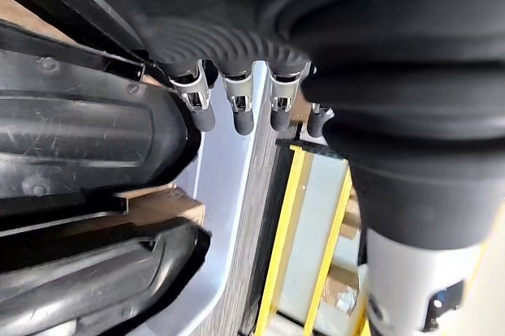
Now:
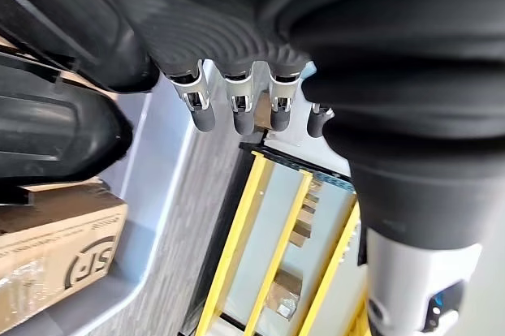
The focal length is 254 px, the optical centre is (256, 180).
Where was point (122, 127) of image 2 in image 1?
[188, 128]
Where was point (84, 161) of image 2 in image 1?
[161, 164]
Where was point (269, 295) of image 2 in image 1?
[325, 290]
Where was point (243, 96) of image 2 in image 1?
on the gripper
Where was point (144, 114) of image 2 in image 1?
hidden
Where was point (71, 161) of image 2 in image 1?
[151, 166]
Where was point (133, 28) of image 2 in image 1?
on the gripper
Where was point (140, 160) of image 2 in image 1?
[208, 158]
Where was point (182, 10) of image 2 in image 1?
on the gripper
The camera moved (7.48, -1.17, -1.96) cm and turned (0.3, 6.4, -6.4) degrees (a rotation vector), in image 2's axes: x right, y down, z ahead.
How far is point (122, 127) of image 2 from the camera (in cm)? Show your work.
In image 1: (188, 128)
Lens distortion: small
With the camera's turn undone = (188, 128) rotated by (-0.3, -6.4, 6.4) degrees = (163, 118)
Disparity in x = 163 - 122 = 41 px
Pixels from centre = 163 - 256 = -93 px
Depth = (focal length * move right - pixels from centre * move ahead) / disparity = (254 * 7.48 - (-93) * (-1.96)) / 41 = (1899.92 - 182.28) / 41 = 1717.64 / 41 = 41.9 cm
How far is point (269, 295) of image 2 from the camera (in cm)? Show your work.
In image 1: (325, 290)
Lens distortion: small
With the camera's turn undone = (325, 290) rotated by (-0.3, -6.4, 6.4) degrees = (283, 295)
Disparity in x = 283 - 269 = 14 px
Pixels from centre = 283 - 256 = 27 px
Depth = (focal length * move right - pixels from centre * move ahead) / disparity = (254 * 7.48 - 27 * (-1.96)) / 14 = (1899.92 - (-52.92)) / 14 = 1952.84 / 14 = 139.5 cm
